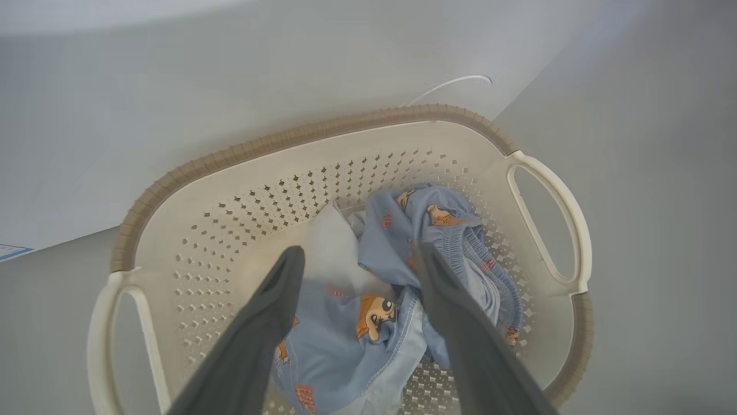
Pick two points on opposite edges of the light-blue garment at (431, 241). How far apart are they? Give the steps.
Real size ≈ 13.9 cm
Edge pixels: (365, 212), (508, 276)
Size in the image = √((508 - 365)² + (276 - 212)²) = 157 px
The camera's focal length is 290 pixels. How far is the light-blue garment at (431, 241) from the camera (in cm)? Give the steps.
Depth = focal length × real size / size in the image = 290 × 13.9 / 157 = 25.7 cm
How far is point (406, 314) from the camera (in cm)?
22.4
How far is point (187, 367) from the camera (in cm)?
18.9
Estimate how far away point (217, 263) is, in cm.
24.7
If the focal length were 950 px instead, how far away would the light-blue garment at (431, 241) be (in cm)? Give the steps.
Depth = focal length × real size / size in the image = 950 × 13.9 / 157 = 84.1 cm
